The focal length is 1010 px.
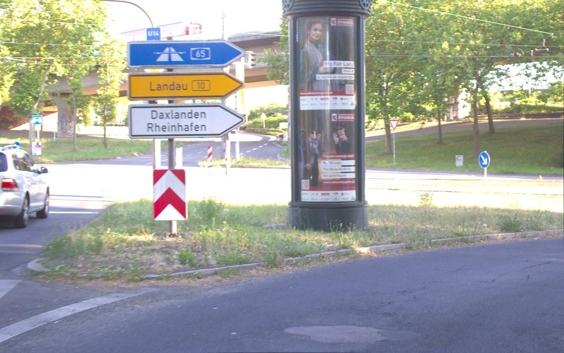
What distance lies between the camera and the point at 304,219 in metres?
18.9

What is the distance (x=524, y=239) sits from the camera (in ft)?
64.9

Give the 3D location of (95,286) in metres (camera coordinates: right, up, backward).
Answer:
(-2.06, -1.25, -11.25)

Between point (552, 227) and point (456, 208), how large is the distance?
10.6ft

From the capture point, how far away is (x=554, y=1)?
7149 centimetres

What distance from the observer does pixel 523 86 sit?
2541 inches

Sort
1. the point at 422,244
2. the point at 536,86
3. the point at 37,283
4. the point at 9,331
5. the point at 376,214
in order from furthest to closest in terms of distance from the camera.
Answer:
the point at 536,86
the point at 376,214
the point at 422,244
the point at 37,283
the point at 9,331

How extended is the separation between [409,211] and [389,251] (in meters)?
7.48

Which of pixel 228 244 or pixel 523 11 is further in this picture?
pixel 523 11

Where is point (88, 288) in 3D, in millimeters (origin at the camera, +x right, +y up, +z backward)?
(-2123, -1265, -11140)

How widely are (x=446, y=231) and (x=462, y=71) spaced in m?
44.8

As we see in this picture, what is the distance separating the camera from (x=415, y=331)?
936 cm

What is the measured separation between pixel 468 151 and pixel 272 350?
64886 mm

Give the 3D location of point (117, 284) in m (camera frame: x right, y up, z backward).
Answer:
(-1.82, -1.24, -11.24)

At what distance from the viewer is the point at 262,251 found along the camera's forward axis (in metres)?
14.3

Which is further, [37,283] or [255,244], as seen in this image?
[255,244]

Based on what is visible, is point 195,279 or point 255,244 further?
point 255,244

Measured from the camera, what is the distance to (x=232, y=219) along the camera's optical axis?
20.4 m

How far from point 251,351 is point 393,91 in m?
60.6

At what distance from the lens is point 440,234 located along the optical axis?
744 inches

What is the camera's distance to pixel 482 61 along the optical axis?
67.6 m

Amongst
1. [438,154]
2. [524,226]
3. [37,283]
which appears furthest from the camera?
[438,154]

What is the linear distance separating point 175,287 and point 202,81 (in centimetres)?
423
